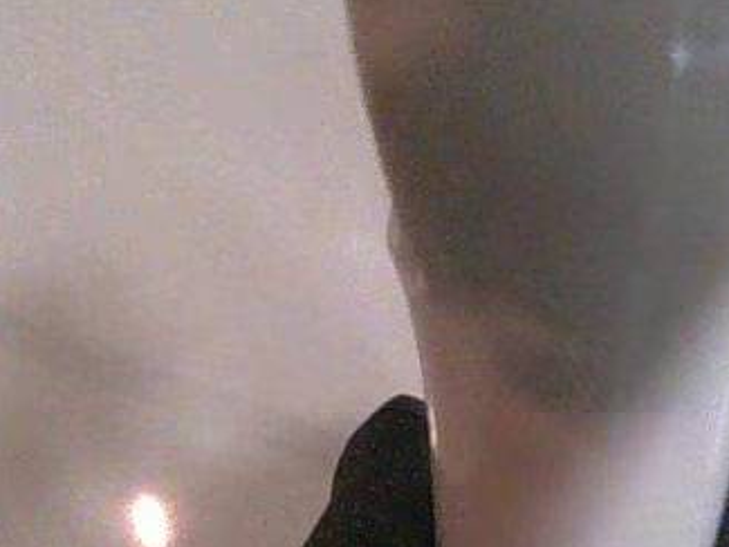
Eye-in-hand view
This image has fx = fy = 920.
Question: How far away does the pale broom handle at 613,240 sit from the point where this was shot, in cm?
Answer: 7.5 cm

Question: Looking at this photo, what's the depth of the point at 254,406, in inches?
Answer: 25.6 in

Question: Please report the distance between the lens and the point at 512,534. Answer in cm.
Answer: 6.2 cm

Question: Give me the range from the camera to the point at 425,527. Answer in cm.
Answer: 6.4 cm

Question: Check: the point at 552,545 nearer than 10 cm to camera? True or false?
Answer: True

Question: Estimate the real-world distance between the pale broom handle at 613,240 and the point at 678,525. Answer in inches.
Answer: 1.0 in

